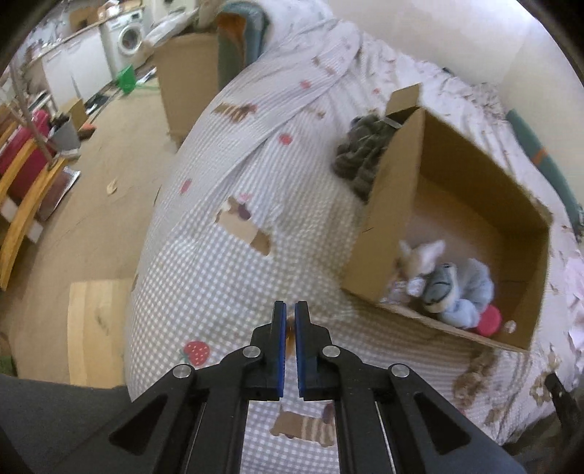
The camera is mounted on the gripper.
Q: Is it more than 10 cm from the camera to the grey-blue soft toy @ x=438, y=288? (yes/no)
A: Yes
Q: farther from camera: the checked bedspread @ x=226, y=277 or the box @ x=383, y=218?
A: The checked bedspread
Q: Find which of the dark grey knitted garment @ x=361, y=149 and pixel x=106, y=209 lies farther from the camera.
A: Pixel x=106, y=209
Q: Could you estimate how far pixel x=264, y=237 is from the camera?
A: Roughly 23.1 cm
